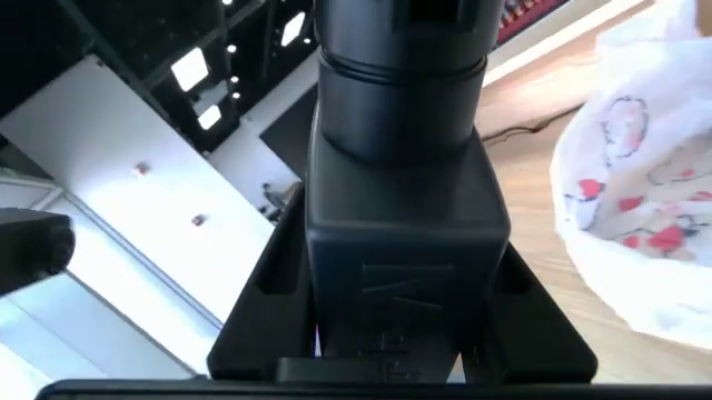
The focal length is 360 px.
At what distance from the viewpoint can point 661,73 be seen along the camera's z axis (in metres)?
0.366

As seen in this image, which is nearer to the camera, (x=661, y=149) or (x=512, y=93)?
(x=661, y=149)

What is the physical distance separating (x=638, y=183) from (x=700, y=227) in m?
0.098

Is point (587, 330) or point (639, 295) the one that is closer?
point (639, 295)

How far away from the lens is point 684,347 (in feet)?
0.845

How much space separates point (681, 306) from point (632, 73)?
279mm

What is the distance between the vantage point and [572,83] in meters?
0.699

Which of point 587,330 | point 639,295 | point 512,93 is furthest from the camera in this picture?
point 512,93

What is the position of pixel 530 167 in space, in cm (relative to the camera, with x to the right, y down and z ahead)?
(33.5, -5.8, 68.9)

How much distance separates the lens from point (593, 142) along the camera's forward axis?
1.252 ft

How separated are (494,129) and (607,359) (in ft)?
2.517

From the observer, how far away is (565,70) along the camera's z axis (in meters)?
0.690

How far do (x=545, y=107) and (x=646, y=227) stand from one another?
49.4 centimetres

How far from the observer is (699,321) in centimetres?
20.3

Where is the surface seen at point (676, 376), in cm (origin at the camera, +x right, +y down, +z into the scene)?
(22.4, 12.4, 25.0)

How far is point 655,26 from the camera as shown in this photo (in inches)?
14.00

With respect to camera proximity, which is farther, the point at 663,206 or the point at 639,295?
the point at 663,206

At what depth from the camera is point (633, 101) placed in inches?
15.14

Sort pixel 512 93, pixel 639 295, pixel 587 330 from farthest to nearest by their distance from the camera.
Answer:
pixel 512 93 > pixel 587 330 > pixel 639 295

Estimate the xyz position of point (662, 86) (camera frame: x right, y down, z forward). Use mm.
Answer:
(319, -116, 372)

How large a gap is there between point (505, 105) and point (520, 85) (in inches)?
3.10

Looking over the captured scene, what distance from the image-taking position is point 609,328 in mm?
313

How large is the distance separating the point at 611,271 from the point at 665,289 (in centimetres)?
3.3
